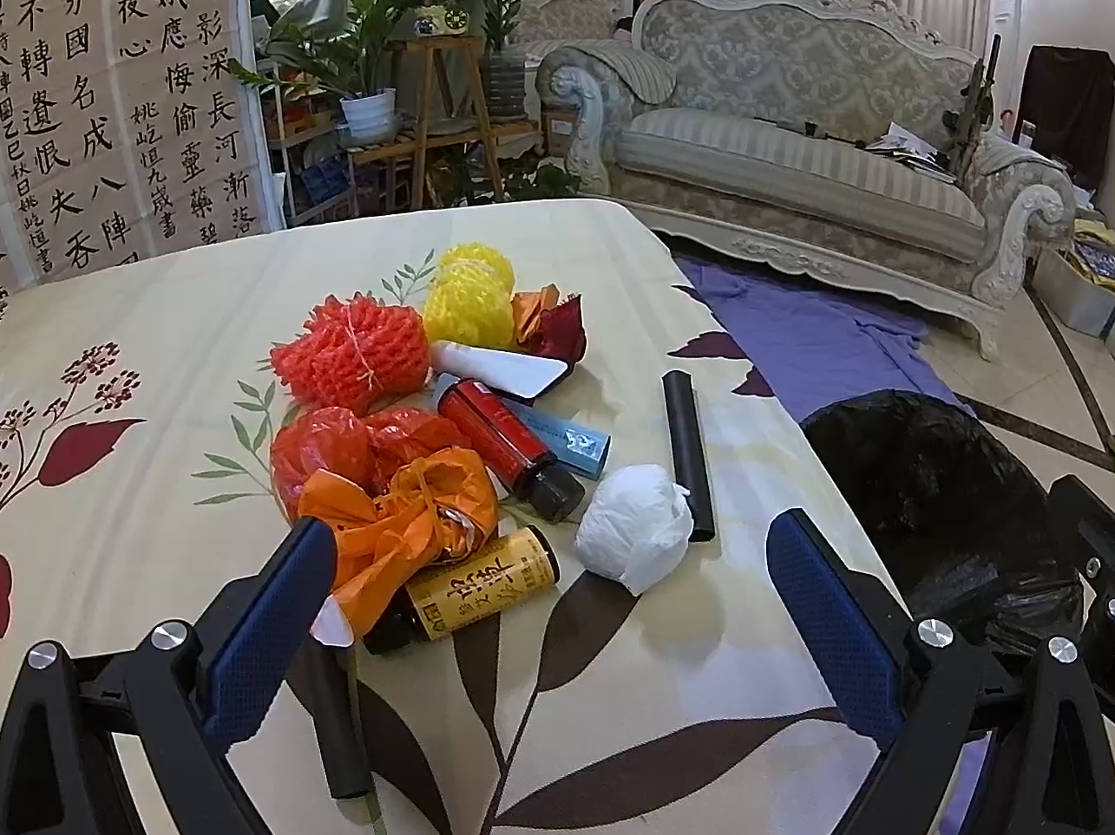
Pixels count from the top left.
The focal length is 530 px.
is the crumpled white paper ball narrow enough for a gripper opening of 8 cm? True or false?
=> true
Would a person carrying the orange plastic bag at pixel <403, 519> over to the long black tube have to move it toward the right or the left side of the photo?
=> right
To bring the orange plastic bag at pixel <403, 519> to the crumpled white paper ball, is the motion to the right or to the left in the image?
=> right
